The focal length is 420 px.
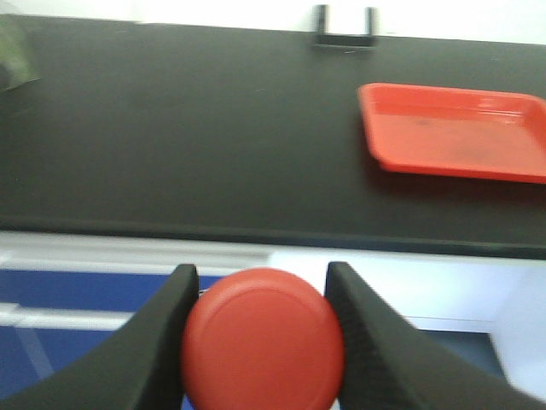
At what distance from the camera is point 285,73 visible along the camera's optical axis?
88.9 centimetres

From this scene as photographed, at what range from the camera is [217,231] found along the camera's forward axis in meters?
0.515

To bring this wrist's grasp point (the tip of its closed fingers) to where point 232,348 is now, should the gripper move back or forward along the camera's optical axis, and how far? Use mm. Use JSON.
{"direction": "back", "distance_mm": 24}

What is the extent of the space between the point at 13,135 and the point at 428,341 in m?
0.731

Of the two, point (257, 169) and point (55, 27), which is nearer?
point (257, 169)

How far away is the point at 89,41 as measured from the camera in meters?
0.992

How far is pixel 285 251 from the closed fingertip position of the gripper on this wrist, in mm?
414

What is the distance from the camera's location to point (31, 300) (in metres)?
0.636

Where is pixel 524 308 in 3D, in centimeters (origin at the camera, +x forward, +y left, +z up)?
(108.9, -67.2, -31.4)

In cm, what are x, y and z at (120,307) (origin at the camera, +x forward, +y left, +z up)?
(64.4, 21.8, -18.4)

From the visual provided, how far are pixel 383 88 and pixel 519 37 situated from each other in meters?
0.570

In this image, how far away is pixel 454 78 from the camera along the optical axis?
2.957ft

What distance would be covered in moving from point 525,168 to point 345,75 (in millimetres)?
396

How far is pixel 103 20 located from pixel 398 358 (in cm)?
122.4

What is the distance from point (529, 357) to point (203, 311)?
4.142 ft

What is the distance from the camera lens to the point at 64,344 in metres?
0.706

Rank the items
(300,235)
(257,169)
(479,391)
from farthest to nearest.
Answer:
1. (257,169)
2. (300,235)
3. (479,391)

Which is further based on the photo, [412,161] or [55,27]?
[55,27]

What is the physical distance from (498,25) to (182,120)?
863mm

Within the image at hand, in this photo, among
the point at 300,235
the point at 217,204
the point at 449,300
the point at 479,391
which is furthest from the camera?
the point at 449,300

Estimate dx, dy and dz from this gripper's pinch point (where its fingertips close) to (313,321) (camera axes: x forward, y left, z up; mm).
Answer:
(-19, -12, -2)

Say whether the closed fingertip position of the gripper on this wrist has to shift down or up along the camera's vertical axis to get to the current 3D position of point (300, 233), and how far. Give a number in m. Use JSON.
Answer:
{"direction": "down", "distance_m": 0.028}

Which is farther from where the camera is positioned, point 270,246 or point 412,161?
point 412,161

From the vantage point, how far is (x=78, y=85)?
0.806 meters

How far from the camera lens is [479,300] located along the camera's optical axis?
118.4 centimetres

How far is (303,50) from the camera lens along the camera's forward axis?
39.27 inches

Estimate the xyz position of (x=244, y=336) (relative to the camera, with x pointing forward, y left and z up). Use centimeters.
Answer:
(9.4, 0.4, -3.3)
